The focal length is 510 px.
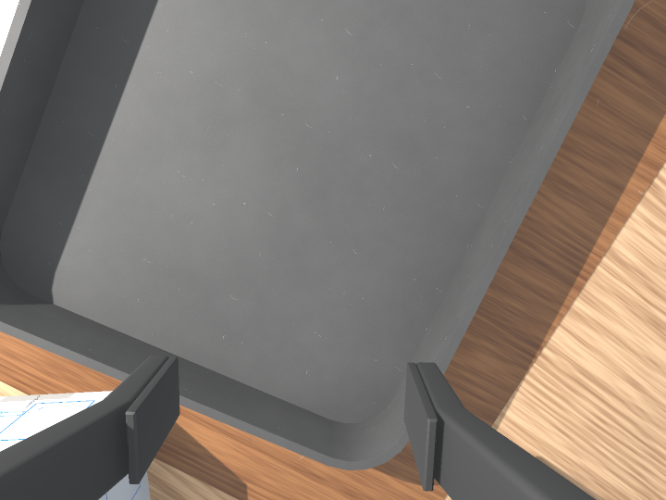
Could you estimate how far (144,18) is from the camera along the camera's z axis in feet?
0.861

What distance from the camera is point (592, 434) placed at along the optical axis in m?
0.307

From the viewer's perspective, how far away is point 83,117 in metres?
0.270

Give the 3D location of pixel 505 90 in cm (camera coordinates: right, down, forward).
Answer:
(9.2, -8.5, 27.1)

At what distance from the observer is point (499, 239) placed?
24.6 centimetres

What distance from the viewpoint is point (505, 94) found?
27.1cm

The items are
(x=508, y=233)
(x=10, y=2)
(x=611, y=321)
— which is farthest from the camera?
(x=611, y=321)

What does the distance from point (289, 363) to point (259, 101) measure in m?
0.147

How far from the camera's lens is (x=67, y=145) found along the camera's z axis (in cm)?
27.2

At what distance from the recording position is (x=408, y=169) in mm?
277

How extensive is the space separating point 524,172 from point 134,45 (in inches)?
8.25

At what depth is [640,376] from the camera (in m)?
0.302

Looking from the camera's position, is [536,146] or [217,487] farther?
[217,487]

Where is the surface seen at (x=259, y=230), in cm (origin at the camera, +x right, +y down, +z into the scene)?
(-4.1, -1.1, 28.1)

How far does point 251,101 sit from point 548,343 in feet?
0.715

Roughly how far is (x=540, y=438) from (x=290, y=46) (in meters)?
0.268

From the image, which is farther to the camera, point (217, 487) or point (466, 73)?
point (217, 487)
